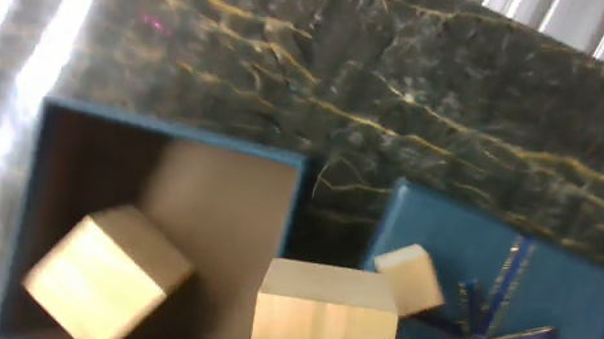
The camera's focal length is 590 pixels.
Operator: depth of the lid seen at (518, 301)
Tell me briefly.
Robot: From the viewpoint of this photo, the lid seen at (518, 301) is 32.9 centimeters away.
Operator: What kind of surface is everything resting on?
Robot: It is a dark, shiny, marble-like surface with golden veins.
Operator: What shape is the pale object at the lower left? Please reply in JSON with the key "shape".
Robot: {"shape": "cube"}
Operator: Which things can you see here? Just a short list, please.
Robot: Pale blocks, open box, blue ribboned panel
